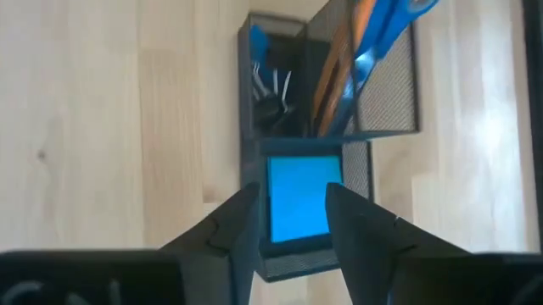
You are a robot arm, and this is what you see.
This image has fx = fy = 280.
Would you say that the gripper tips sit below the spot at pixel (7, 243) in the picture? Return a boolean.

false

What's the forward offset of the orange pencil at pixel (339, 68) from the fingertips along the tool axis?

11.8 cm

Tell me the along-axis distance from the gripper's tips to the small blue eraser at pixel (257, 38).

16.0 cm

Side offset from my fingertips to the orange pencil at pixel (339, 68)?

4.1 cm right

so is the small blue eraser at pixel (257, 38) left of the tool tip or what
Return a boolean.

true

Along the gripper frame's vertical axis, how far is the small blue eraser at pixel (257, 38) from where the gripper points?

6.4 cm up

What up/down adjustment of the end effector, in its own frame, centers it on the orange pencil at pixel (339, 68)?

4.2 cm up

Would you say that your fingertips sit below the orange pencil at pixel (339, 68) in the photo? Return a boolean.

true

